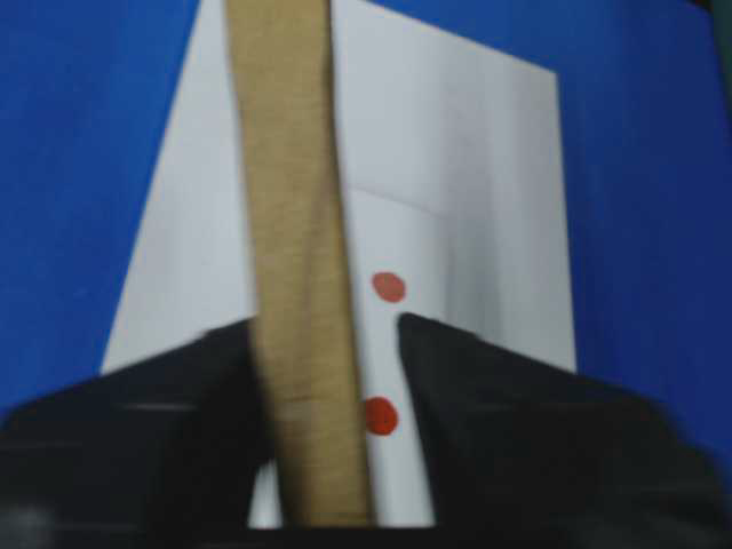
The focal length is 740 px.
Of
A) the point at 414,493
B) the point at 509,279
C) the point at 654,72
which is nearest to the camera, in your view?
the point at 414,493

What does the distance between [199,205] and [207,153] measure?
3.0 centimetres

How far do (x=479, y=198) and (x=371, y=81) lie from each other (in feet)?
0.298

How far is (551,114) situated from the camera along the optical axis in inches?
18.12

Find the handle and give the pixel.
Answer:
(303, 287)

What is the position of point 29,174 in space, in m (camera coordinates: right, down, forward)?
(-0.146, -0.049, 0.327)

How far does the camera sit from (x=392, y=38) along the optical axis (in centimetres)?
44.4

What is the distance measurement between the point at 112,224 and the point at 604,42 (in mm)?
363

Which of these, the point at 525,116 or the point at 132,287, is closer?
the point at 132,287

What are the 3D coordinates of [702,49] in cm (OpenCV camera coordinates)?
(25.3, -17.4, 55.0)

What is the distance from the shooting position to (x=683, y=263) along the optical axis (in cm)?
44.2

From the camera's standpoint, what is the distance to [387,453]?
30.6 cm

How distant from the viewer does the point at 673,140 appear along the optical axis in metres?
0.490

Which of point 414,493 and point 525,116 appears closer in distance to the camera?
point 414,493

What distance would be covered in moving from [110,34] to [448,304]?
8.59 inches

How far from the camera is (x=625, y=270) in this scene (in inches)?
16.66

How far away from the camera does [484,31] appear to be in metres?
0.476

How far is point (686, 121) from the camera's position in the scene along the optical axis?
0.504 metres
